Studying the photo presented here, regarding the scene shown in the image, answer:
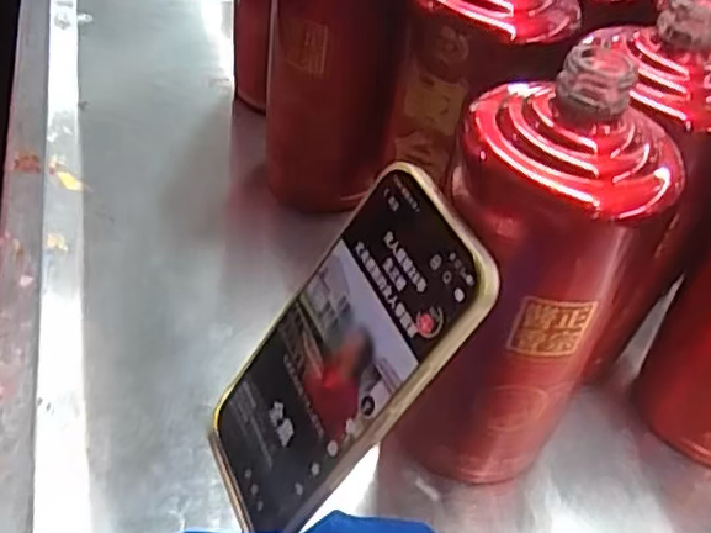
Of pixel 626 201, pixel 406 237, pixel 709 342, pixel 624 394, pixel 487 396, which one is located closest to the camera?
pixel 626 201

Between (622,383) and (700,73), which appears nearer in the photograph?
(700,73)

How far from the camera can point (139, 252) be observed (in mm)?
473

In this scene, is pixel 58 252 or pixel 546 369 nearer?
pixel 546 369

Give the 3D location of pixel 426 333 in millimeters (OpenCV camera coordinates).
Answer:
(25, 24, 288)

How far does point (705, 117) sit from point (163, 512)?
11.03 inches

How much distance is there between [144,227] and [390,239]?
23.0cm

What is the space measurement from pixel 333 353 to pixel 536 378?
0.268ft

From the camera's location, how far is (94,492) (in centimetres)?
35.4

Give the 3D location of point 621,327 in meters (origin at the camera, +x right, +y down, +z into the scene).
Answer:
(0.134, 0.031, 0.406)

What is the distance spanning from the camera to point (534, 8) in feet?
1.199

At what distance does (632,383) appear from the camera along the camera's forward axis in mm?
438

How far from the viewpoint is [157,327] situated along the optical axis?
42.6 centimetres

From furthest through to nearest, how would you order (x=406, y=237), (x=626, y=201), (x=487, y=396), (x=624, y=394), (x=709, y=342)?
(x=624, y=394), (x=709, y=342), (x=487, y=396), (x=406, y=237), (x=626, y=201)

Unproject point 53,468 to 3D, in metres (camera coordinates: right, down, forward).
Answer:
(-0.133, 0.089, 0.357)

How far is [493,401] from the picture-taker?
1.102 feet

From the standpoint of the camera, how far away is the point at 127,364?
15.90 inches

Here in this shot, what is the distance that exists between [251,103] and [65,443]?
30.6 centimetres

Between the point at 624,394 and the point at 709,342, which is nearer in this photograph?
the point at 709,342

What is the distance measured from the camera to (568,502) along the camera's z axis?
37.7 cm

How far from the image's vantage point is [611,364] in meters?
0.433

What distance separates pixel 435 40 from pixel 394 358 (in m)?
0.154

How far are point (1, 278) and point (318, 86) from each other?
20.2cm
